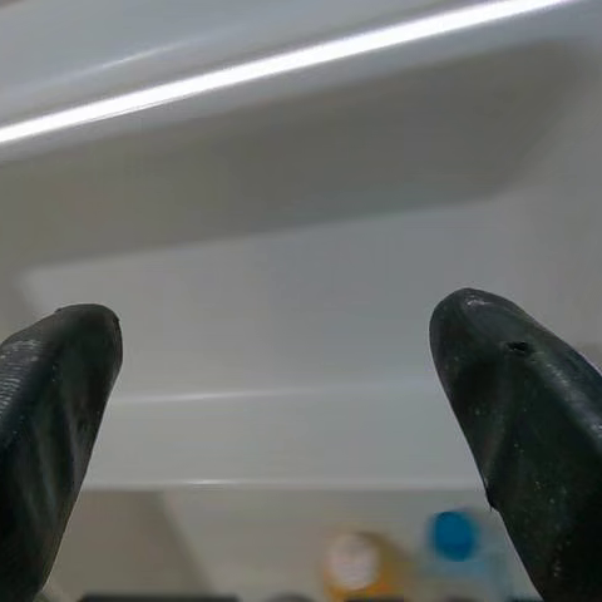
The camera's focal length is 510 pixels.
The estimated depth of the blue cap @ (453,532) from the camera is 340 mm.
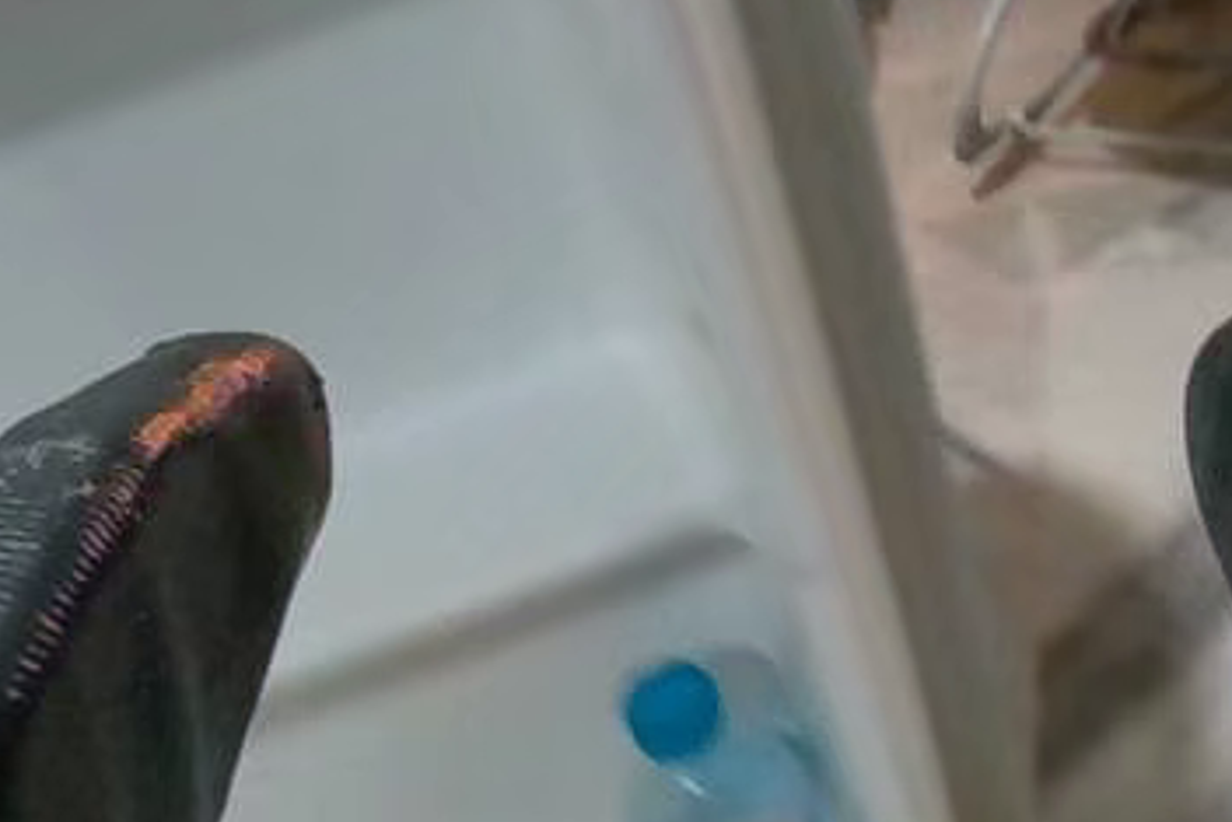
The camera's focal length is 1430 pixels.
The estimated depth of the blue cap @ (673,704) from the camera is 413 mm.
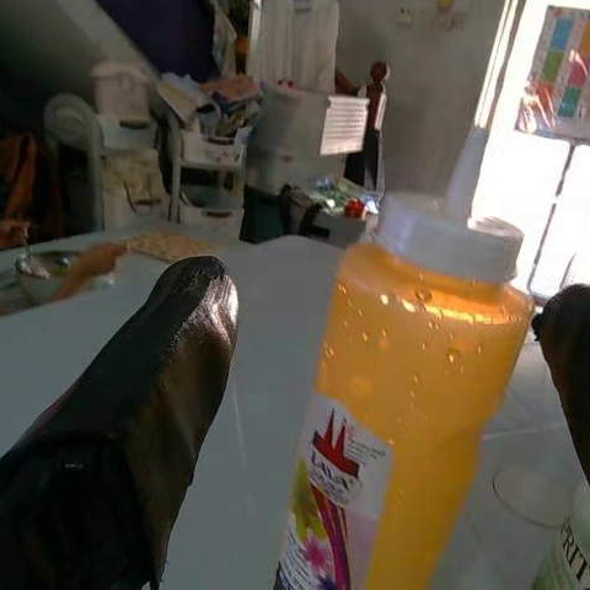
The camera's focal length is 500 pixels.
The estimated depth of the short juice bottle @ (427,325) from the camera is 115 mm.
